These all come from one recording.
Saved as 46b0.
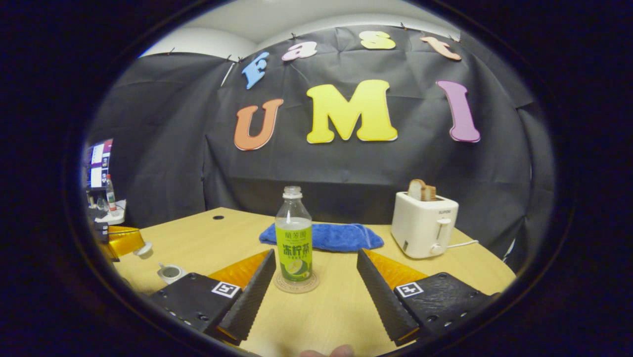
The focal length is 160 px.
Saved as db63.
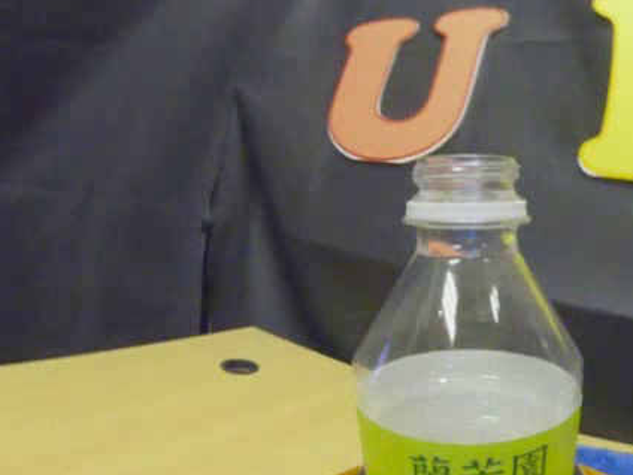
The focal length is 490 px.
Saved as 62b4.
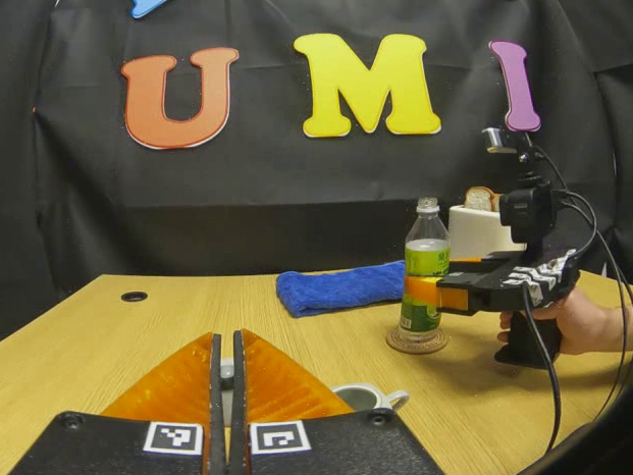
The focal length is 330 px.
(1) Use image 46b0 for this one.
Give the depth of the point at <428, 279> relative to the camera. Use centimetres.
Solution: 6.0
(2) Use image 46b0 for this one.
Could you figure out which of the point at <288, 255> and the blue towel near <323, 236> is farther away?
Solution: blue towel near <323, 236>
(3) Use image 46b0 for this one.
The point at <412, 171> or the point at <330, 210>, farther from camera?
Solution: point at <330, 210>
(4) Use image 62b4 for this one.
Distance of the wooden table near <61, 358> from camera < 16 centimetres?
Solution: no
